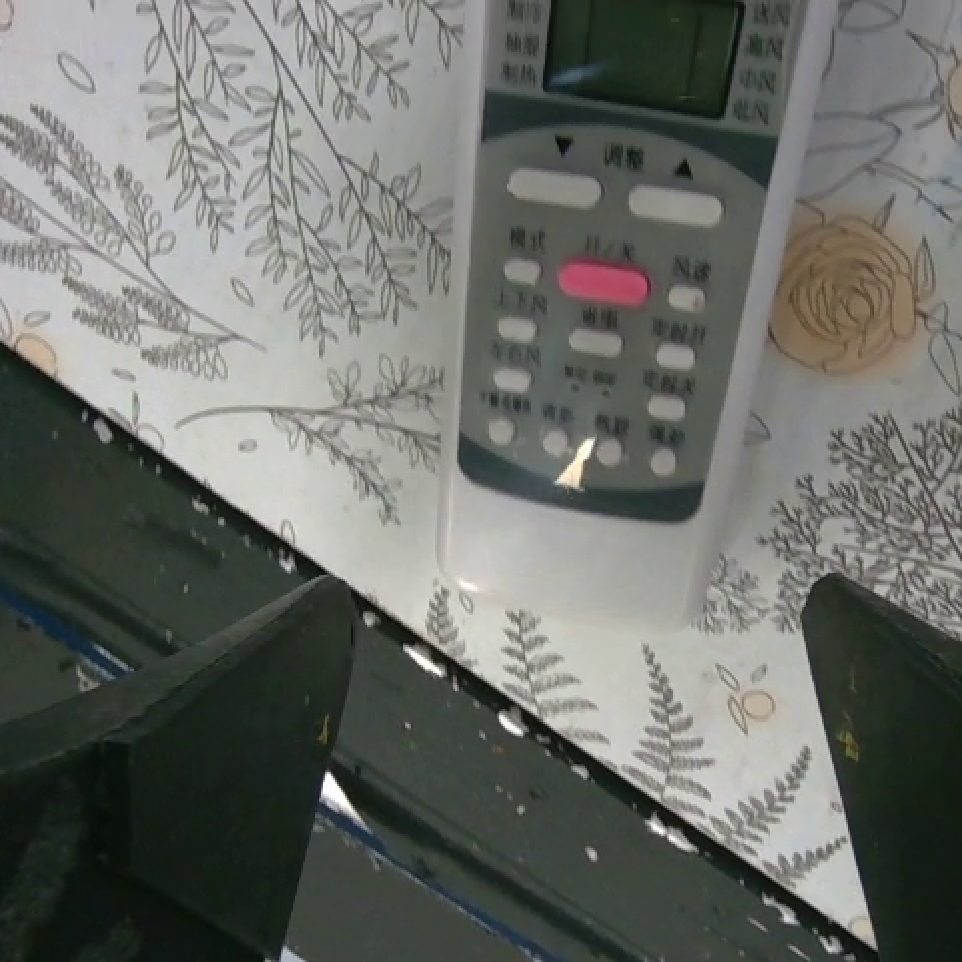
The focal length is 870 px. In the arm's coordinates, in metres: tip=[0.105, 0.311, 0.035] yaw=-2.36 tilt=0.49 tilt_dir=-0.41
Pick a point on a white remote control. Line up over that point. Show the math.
White remote control: pixel (636, 99)
Spot straight below the gripper: (595, 555)
Gap right in the image ≈ 0.007 m
Gap up in the image ≈ 0.078 m
Image right, in the arm's axes = (cos(yaw), sin(yaw)) = (cos(-2.36), sin(-2.36)) = (-0.710, -0.704)
Image up, in the arm's axes = (-sin(yaw), cos(yaw)) = (0.704, -0.710)
Move = gap right · image right + gap up · image up = 0.007 · (-0.710, -0.704) + 0.078 · (0.704, -0.710) = (0.050, -0.060) m
New position = tip + move = (0.105, 0.311) + (0.050, -0.060) = (0.155, 0.251) m
Length of the move = √(0.050² + (-0.060)²) = 0.078 m
Already lined up (within 0.02 m)? 0.078 ≥ 0.02, so no
